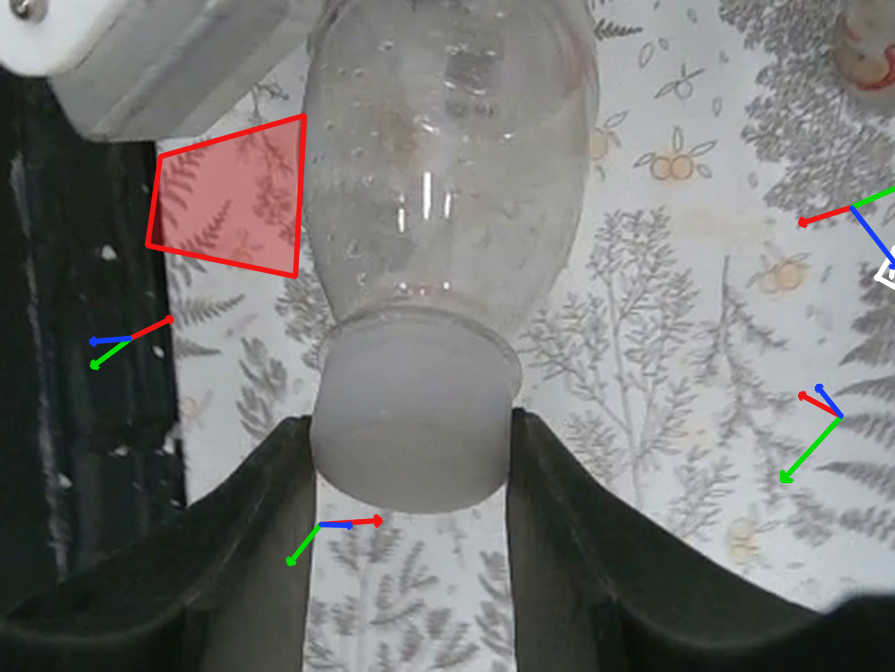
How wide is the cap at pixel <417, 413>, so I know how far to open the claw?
Close to 3.0 cm.

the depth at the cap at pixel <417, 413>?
13.5 cm from the camera.

